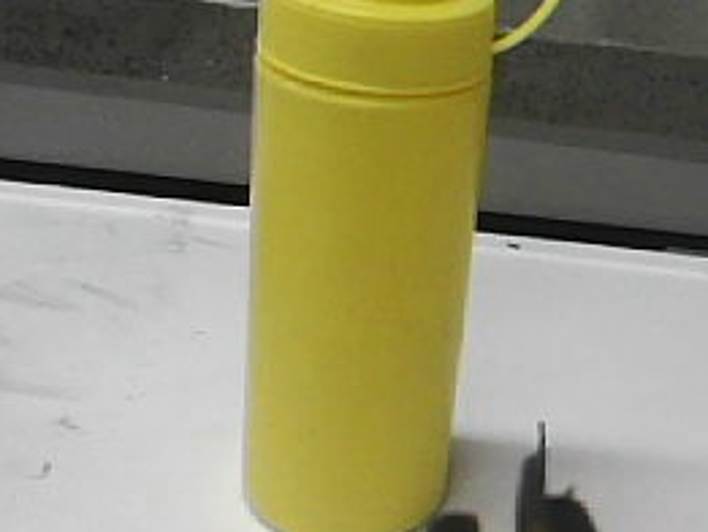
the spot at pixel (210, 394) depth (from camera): 46.9 cm
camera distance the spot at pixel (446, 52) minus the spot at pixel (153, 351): -15.8 cm
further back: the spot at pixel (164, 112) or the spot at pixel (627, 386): the spot at pixel (164, 112)
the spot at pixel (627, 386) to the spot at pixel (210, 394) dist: 15.2 cm
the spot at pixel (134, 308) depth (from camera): 51.7 cm
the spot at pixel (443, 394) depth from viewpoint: 39.2 cm
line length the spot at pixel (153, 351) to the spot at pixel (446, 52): 20.3 cm
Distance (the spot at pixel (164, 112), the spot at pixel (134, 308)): 11.1 cm
